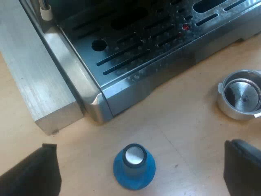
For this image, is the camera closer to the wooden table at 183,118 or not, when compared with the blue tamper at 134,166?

nope

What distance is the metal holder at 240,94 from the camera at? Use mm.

The camera is 326 mm from the metal holder at 240,94.

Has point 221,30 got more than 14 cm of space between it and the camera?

yep

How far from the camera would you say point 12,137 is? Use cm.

31.8 cm.

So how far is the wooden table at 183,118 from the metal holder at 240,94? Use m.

Just about 0.079 m.

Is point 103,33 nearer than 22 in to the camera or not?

yep

